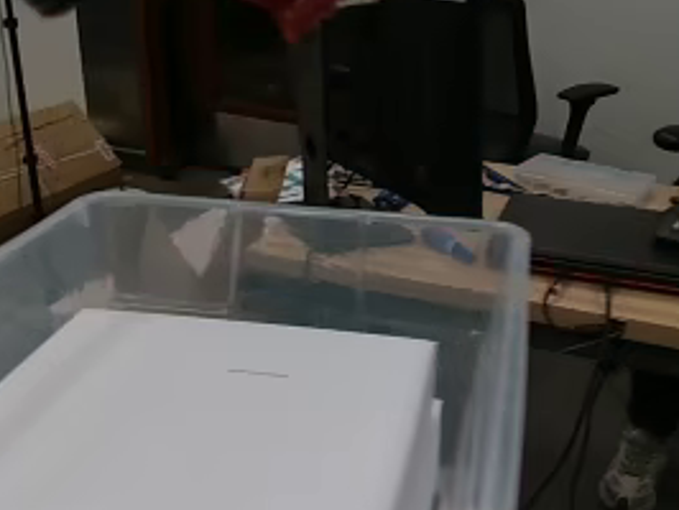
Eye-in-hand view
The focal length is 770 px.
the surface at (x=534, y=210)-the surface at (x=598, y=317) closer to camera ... the surface at (x=598, y=317)
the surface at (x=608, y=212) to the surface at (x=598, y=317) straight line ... 25.0 centimeters
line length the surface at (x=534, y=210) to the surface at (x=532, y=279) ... 16.2 centimeters
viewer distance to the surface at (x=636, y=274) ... 99.4 centimeters
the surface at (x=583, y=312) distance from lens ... 95.0 centimeters
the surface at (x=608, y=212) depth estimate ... 114.0 centimeters
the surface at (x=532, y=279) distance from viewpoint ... 101.8 centimeters
